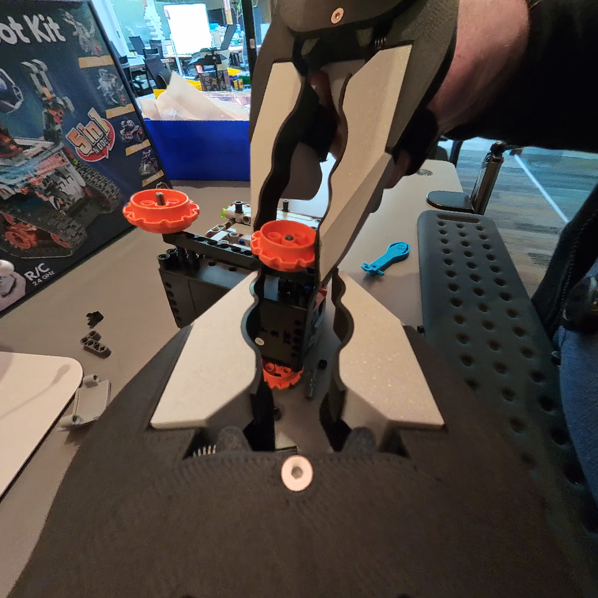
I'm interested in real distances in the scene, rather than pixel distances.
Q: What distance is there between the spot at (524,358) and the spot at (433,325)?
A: 6.8 cm
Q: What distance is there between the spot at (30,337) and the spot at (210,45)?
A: 629.0 cm
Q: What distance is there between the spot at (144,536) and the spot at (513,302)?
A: 30.6 cm
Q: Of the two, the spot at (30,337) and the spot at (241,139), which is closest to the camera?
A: The spot at (30,337)
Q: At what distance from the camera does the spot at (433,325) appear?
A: 23.3 cm
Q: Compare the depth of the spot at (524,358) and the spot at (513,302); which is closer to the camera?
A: The spot at (524,358)
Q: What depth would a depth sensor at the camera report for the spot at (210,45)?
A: 443.0 cm
